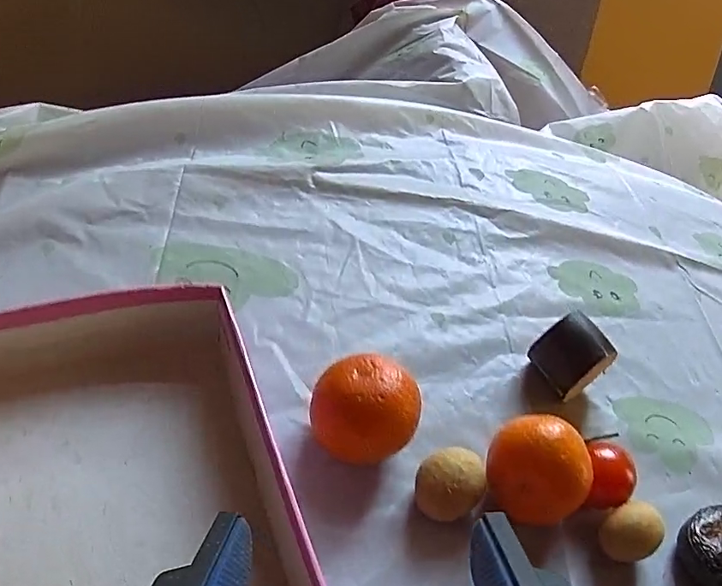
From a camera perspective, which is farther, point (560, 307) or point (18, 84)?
point (18, 84)

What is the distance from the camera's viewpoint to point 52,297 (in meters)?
0.210

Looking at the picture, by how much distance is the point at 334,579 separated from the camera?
0.504 ft

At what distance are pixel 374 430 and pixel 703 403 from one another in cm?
20.7

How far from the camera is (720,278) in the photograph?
13.75 inches

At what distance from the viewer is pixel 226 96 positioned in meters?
0.324

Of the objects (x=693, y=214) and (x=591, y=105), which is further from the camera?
(x=591, y=105)

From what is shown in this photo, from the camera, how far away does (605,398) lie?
0.236m

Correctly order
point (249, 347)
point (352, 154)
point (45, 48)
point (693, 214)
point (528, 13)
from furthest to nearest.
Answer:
1. point (45, 48)
2. point (528, 13)
3. point (693, 214)
4. point (352, 154)
5. point (249, 347)

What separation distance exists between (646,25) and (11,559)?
1.243 m

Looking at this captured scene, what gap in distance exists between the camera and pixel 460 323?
9.76 inches

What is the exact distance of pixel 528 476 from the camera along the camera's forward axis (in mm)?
167

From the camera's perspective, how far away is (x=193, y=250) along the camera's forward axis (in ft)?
0.802

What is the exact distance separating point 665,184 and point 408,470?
41.2cm

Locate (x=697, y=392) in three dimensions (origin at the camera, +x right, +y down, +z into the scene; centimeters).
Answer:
(19.4, 4.9, 25.5)

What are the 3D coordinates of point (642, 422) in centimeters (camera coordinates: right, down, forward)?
(14.1, 6.0, 23.0)

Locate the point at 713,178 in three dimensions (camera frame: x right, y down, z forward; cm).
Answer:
(44.8, -16.8, 56.0)

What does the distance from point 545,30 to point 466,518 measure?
3.216 ft

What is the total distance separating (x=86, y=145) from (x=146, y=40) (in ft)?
2.861

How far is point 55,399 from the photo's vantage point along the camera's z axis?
0.173m

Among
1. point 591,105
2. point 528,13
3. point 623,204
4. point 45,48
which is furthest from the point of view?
point 45,48

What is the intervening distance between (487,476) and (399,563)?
4.5cm

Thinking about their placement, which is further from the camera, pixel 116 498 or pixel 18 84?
pixel 18 84
